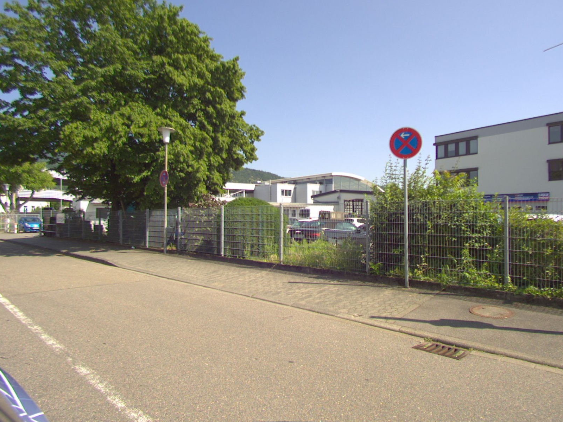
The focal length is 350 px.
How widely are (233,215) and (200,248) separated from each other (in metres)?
2.24

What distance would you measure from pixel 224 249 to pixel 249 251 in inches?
30.9

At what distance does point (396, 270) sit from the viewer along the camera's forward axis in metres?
7.32

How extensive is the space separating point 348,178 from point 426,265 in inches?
2865

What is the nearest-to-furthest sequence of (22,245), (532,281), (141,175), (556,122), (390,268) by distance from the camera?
(532,281)
(390,268)
(141,175)
(22,245)
(556,122)

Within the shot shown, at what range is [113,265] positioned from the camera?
1117cm

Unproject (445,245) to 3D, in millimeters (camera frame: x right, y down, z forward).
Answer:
(3133, 646, 6676)

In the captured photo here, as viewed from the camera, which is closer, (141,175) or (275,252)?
(275,252)

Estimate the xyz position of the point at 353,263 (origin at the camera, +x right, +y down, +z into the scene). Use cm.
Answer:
(157, 111, 763)

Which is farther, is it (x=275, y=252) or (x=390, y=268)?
(x=275, y=252)

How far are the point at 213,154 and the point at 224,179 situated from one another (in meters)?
2.84

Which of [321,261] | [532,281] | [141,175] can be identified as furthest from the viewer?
[141,175]

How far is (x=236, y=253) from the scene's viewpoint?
1077 cm

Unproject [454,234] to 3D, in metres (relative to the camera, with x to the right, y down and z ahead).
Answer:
(3.33, 0.44, 6.73)

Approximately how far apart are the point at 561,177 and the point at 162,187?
4277 cm

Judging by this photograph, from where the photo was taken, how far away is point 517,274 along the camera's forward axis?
21.1 ft

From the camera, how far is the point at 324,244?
8.46 metres

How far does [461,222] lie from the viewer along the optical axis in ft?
21.7

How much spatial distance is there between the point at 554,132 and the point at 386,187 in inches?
1540

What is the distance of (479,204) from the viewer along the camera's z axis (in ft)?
22.6

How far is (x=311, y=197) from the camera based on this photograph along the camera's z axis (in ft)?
243

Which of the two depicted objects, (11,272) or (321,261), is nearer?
(321,261)

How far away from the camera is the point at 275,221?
36.4ft
